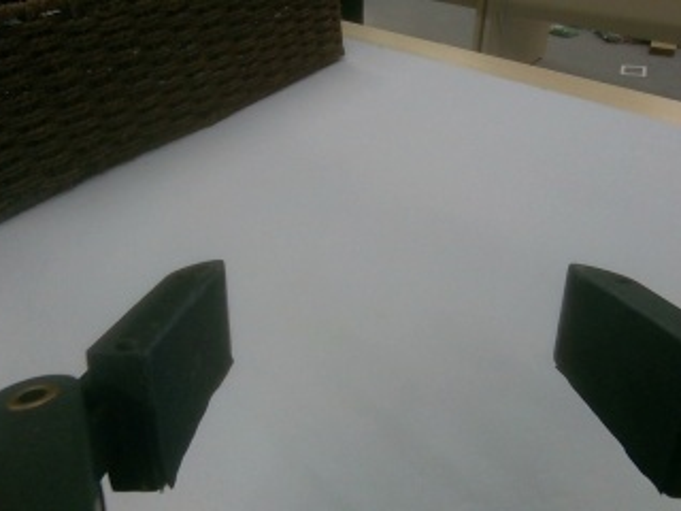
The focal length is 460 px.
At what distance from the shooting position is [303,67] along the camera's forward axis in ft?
1.511

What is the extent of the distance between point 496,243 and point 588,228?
0.059 metres

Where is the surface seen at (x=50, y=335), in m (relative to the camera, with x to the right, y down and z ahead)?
(-0.155, 0.043, 0.248)

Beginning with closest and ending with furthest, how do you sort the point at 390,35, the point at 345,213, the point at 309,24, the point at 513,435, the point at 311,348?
the point at 513,435 → the point at 311,348 → the point at 345,213 → the point at 309,24 → the point at 390,35

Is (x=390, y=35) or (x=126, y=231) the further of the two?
(x=390, y=35)

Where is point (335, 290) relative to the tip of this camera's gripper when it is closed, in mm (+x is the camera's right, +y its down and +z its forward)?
(-14, 11, 145)

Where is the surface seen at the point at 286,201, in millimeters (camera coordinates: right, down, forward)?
(-37, -37, 320)

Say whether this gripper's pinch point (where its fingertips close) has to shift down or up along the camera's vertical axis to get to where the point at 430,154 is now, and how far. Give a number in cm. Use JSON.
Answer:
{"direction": "up", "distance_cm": 8.6}

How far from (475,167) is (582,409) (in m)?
0.191

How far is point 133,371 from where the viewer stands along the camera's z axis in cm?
6.7

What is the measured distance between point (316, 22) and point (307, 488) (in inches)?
16.49

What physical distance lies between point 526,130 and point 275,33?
0.783ft

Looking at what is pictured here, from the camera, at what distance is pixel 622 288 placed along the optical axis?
0.085 m

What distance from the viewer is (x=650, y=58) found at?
1.948 m

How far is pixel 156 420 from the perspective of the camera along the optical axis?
0.069m

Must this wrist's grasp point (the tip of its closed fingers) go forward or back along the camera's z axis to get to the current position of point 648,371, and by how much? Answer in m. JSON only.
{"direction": "back", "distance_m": 0.037}

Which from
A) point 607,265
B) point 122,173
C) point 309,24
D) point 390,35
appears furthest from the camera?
point 390,35

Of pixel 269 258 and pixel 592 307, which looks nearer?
pixel 592 307

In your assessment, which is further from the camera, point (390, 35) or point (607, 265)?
point (390, 35)

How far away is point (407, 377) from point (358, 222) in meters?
0.117

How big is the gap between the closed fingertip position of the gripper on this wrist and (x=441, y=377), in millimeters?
117

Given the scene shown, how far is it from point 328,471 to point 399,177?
0.209 meters

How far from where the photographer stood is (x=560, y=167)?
0.328 m

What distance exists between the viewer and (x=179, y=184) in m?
0.345

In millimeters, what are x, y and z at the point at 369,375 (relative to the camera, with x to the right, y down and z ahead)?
(14, 56, 216)

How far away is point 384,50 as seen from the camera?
20.24 inches

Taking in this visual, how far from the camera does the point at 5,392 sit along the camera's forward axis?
65 mm
